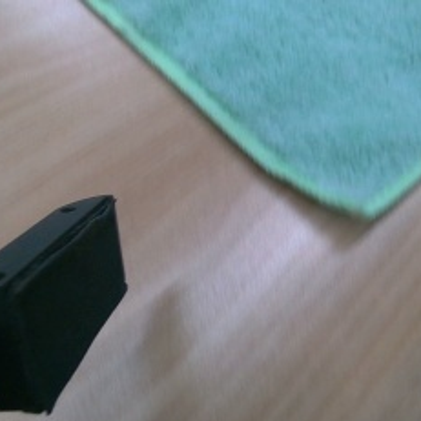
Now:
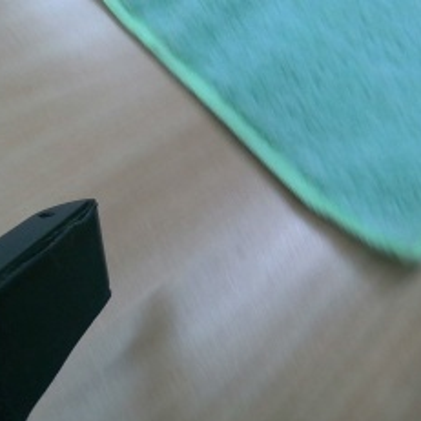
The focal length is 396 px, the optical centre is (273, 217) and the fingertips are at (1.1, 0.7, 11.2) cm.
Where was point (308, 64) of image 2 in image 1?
[270, 41]
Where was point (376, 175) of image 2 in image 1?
[332, 141]
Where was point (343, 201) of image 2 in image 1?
[301, 166]
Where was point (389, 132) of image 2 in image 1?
[345, 101]
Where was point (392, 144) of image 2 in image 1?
[348, 113]
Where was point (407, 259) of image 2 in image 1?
[357, 214]
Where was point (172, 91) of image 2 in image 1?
[140, 70]
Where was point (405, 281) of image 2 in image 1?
[360, 238]
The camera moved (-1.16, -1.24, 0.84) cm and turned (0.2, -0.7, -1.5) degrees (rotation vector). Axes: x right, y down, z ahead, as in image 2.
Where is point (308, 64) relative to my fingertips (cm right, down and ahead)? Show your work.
Match in image 1: (270, 41)
Lens distortion: small
Without the rotation = (270, 41) rotated by (-0.2, 0.7, 1.5) degrees = (279, 43)
Parallax in x = 279 − 308 = -29 px
Pixels from centre = 279 − 273 = 6 px
Depth = (focal length × move right − pixels from centre × move ahead) / parallax = (396 × (-1.16) − 6 × 0.84) / (-29) = (-459.36 − 5.04) / (-29) = -464.4 / (-29) = 16.0 cm
Right of the camera = (x − centre x) × depth / focal length = (308 − 273) × 16.0 / 396 = 1.4 cm
Down from the camera = (y − centre y) × depth / focal length = (64 − 217) × 16.0 / 396 = -6.2 cm
From the fingertips = (right, down, depth) − fingertips = (1.4, -6.2, 16.0) − (1.1, 0.7, 11.2) = (0.3, -6.9, 4.8) cm
Between the fingers? no
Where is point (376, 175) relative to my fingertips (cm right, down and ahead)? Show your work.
Match in image 1: (332, 141)
Lens distortion: small
Without the rotation = (332, 141) rotated by (-0.2, 0.7, 1.5) degrees = (339, 144)
Parallax in x = 339 − 376 = -37 px
Pixels from centre = 339 − 273 = 66 px
Depth = (focal length × move right − pixels from centre × move ahead) / parallax = (396 × (-1.16) − 66 × 0.84) / (-37) = (-459.36 − 55.44) / (-37) = -514.8 / (-37) = 13.9 cm
Right of the camera = (x − centre x) × depth / focal length = (376 − 273) × 13.9 / 396 = 3.6 cm
Down from the camera = (y − centre y) × depth / focal length = (175 − 217) × 13.9 / 396 = -1.5 cm
From the fingertips = (right, down, depth) − fingertips = (3.6, -1.5, 13.9) − (1.1, 0.7, 11.2) = (2.5, -2.2, 2.7) cm
Between the fingers? no
